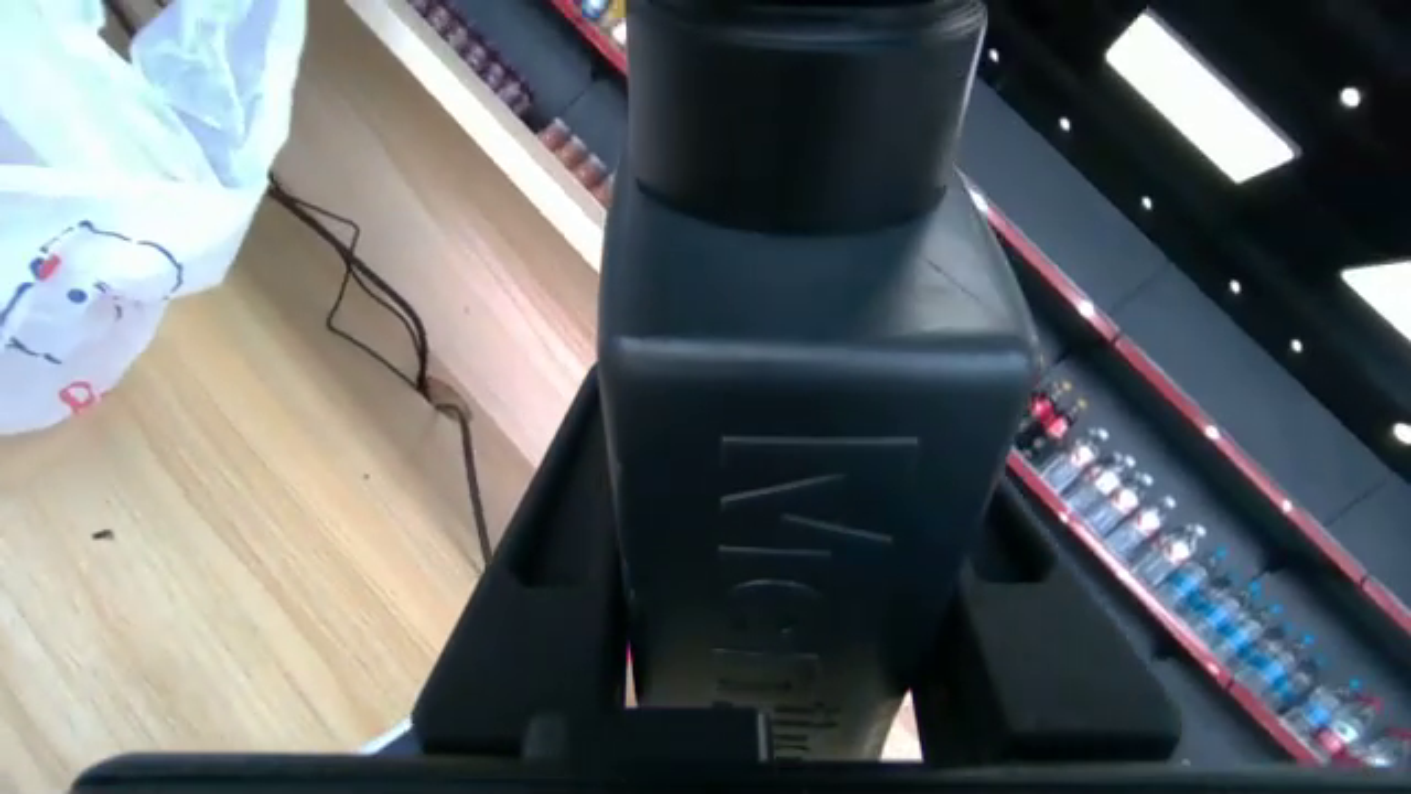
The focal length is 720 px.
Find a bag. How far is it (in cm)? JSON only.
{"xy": [144, 140], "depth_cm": 26.9}
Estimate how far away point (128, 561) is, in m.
0.25
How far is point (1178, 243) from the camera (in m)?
2.02
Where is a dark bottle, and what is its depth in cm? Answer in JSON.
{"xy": [816, 376], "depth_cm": 5.2}
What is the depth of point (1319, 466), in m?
1.86
